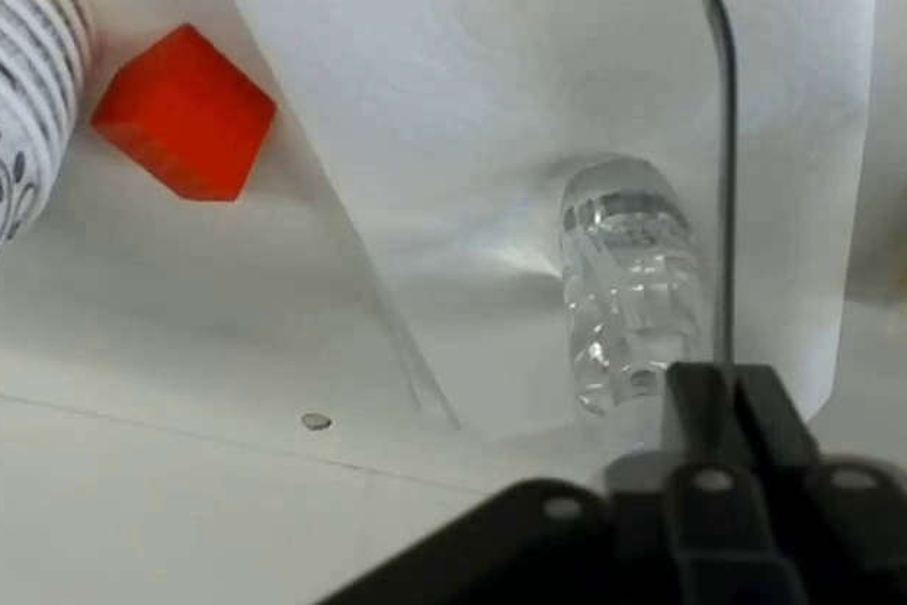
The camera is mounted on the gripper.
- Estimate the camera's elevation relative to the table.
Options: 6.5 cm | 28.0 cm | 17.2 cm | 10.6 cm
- 28.0 cm
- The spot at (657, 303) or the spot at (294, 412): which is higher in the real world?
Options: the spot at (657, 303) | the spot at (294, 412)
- the spot at (657, 303)
